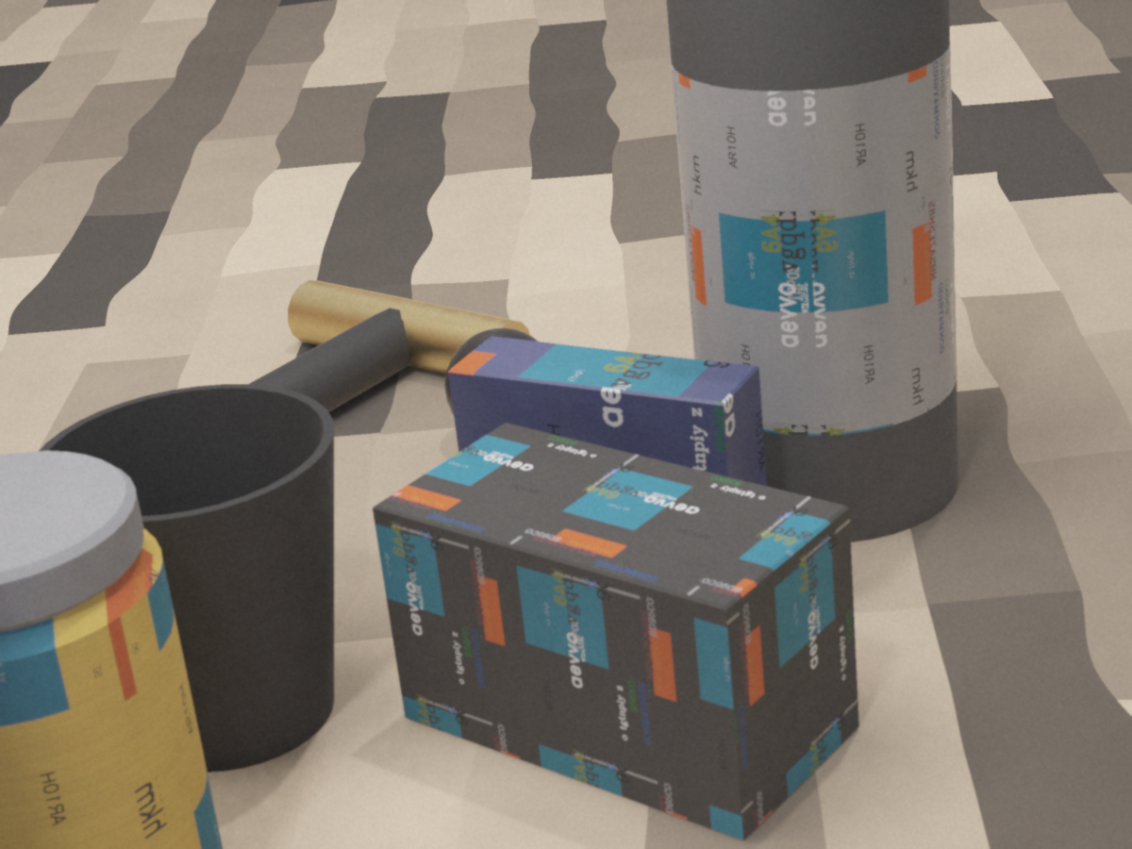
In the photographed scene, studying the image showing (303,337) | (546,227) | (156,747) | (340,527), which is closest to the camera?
(156,747)

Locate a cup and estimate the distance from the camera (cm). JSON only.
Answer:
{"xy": [237, 551], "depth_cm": 56.4}

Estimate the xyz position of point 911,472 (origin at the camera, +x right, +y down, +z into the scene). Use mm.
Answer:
(114, 16, 683)

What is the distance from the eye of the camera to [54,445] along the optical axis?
603 mm

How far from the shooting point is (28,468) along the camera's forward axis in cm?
51.4

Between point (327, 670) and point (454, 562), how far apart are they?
0.215ft

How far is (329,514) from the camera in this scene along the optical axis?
1.948 feet

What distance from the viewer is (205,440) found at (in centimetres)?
63.3

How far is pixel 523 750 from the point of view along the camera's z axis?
0.59 meters

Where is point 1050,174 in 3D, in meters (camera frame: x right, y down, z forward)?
(0.230, -0.118, 0.987)

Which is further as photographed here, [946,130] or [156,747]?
[946,130]

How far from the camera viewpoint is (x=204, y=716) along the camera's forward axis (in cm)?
59.1

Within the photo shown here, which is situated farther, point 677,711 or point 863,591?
point 863,591

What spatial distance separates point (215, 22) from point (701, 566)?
98.1cm

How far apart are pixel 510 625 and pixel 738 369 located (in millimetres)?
121

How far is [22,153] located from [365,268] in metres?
0.32

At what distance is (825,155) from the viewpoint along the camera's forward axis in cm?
63.0

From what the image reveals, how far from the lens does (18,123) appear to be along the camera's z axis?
1.25 meters
